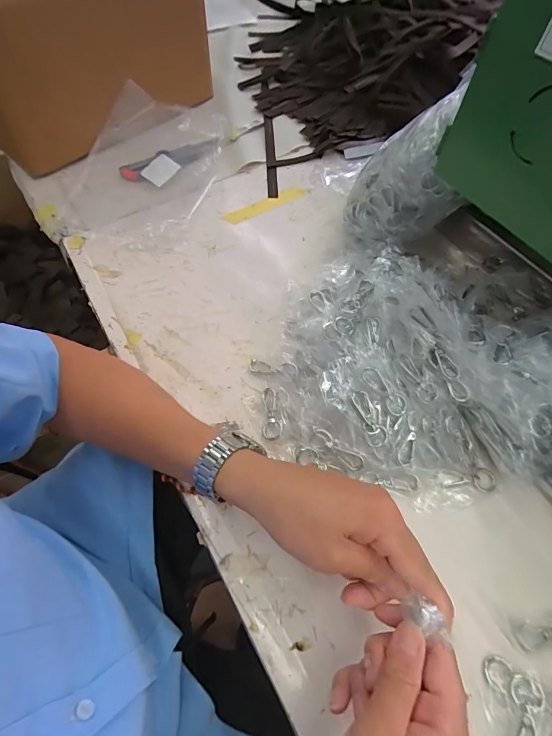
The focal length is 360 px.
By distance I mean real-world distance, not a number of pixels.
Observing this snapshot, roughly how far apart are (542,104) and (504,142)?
3.0 cm

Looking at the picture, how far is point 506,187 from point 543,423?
0.665ft

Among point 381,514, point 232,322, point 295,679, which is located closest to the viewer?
point 381,514

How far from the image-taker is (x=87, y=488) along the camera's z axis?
0.384 m

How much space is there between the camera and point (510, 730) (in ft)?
0.881

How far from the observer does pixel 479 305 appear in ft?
1.422

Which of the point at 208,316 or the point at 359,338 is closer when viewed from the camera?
the point at 359,338

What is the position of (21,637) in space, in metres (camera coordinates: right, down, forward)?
(-0.145, 0.154, 0.208)

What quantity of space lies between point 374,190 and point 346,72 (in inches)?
13.99

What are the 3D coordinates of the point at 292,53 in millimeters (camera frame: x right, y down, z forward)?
(33, -638, 741)

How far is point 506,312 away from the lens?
0.461 metres

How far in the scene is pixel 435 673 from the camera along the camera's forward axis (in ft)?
0.744

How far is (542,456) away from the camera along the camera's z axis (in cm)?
32.9

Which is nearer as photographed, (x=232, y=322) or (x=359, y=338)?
(x=359, y=338)

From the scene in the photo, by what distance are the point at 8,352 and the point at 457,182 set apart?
0.403m

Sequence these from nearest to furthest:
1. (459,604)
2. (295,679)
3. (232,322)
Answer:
(295,679) → (459,604) → (232,322)

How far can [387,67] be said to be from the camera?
2.044ft

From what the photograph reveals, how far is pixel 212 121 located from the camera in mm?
593

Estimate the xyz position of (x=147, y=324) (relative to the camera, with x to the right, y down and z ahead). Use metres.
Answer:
(-0.156, -0.052, 0.442)

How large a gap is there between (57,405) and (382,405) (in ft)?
1.016

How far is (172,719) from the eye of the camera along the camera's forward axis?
0.980ft

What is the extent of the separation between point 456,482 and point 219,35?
1.024 metres

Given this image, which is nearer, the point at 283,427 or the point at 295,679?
the point at 295,679
